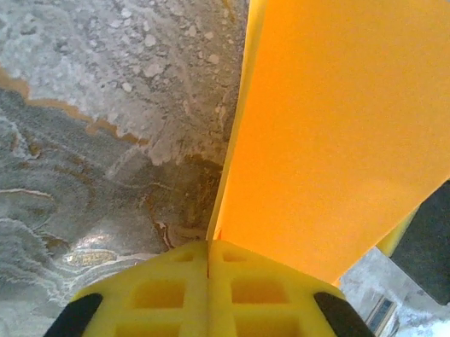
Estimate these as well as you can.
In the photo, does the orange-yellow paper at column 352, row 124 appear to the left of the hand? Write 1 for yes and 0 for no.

0

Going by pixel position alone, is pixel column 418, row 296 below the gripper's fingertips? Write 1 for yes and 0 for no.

1

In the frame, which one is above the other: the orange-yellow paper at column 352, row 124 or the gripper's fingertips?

the orange-yellow paper at column 352, row 124

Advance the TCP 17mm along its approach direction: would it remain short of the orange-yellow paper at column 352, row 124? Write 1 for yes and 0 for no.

1

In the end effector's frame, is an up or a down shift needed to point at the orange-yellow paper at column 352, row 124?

up

